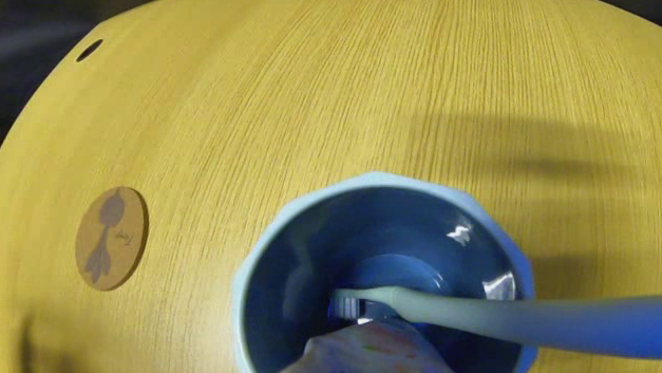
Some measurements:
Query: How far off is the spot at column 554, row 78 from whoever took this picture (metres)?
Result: It's roughly 0.210 metres from the lens.
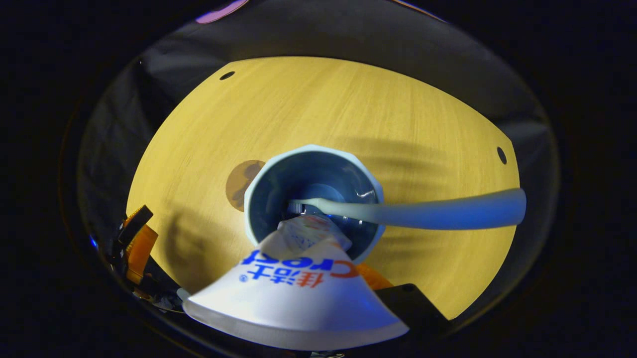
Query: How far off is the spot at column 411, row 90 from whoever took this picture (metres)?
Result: It's roughly 0.246 metres from the lens.
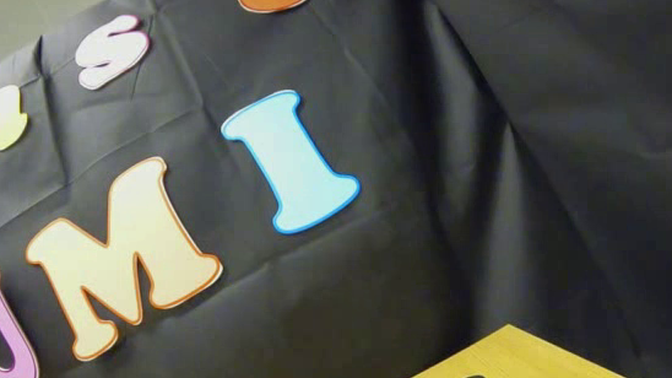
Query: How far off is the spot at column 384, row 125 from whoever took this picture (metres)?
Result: It's roughly 0.755 metres from the lens.
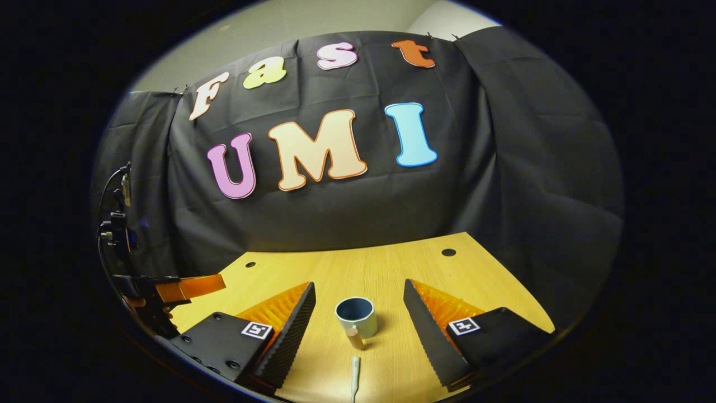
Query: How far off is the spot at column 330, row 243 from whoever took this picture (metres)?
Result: It's roughly 0.778 metres from the lens.
